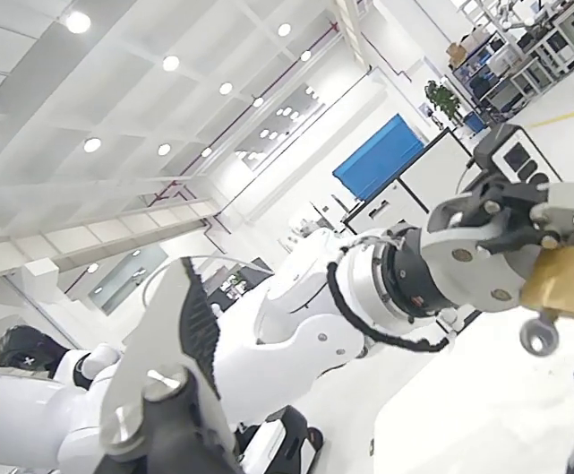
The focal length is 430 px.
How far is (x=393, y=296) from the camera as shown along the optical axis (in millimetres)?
286

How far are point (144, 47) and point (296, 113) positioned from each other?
100.42 inches

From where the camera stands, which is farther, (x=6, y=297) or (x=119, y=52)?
(x=6, y=297)

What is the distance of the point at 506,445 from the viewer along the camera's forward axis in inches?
14.15

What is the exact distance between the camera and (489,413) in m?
0.42

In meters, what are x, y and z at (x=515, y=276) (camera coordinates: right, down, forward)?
(0.129, 0.021, 0.218)

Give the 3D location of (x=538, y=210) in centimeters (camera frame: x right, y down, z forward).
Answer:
(12.5, -1.4, 18.8)

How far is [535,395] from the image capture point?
1.222 ft

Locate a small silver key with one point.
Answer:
(540, 337)

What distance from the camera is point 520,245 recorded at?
0.651 ft

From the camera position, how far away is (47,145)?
16.800 feet

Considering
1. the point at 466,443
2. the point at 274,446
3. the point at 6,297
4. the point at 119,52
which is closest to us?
the point at 466,443

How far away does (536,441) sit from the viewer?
0.33m

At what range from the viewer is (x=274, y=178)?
6.62m

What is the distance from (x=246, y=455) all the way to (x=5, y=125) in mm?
3985

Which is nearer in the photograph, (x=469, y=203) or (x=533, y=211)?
(x=533, y=211)

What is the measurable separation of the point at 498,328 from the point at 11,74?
4.67 m

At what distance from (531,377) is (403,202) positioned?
66.88 inches

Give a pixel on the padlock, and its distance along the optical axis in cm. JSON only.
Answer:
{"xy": [572, 282], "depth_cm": 17.5}
